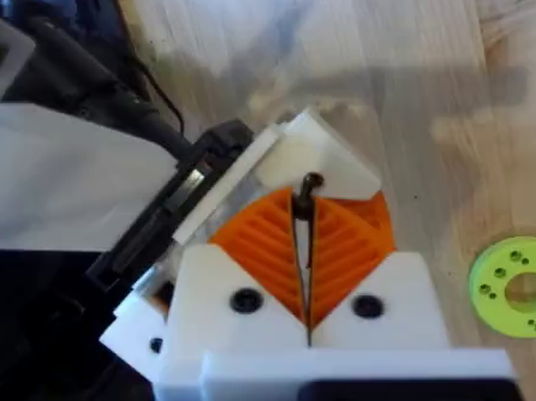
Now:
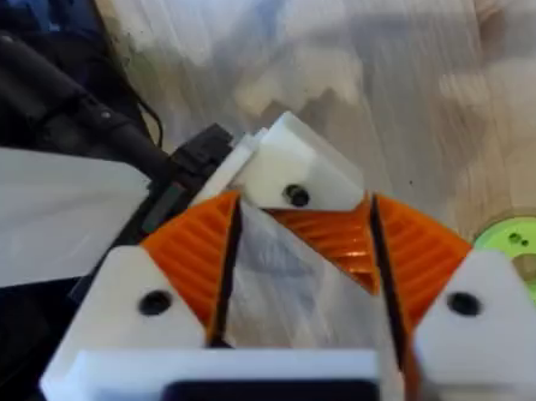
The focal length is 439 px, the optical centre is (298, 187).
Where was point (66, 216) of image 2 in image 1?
[99, 185]
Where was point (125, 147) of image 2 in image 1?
[153, 132]
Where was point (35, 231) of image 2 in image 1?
[70, 195]
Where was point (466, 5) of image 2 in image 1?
[474, 31]
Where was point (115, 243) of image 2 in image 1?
[141, 219]
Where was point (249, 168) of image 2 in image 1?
[272, 155]
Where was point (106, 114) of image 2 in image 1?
[136, 101]
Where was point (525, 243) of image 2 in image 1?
[525, 261]
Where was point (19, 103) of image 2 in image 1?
[58, 83]
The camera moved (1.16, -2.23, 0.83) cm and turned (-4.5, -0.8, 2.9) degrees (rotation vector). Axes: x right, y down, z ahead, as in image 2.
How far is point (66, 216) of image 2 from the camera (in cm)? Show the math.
Same point in image 1: (99, 185)
Lens distortion: small
Without the rotation = (99, 185) rotated by (4.5, 0.8, -2.9) degrees = (105, 160)
Disparity in y = 160 − 216 = -56 px
Pixels from centre = 160 − 187 = -27 px
Depth = (focal length × move down − pixels from centre × move ahead) / disparity = (439 × (-2.23) − (-27) × 0.83) / (-56) = (-978.97 − (-22.41)) / (-56) = -956.56 / (-56) = 17.1 cm
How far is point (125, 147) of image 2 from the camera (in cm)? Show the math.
Same point in image 1: (153, 132)
Lens distortion: small
Without the rotation = (153, 132) rotated by (4.5, 0.8, -2.9) degrees = (155, 104)
Disparity in y = 104 − 147 = -43 px
Pixels from centre = 104 − 187 = -83 px
Depth = (focal length × move down − pixels from centre × move ahead) / disparity = (439 × (-2.23) − (-83) × 0.83) / (-43) = (-978.97 − (-68.89)) / (-43) = -910.08 / (-43) = 21.2 cm
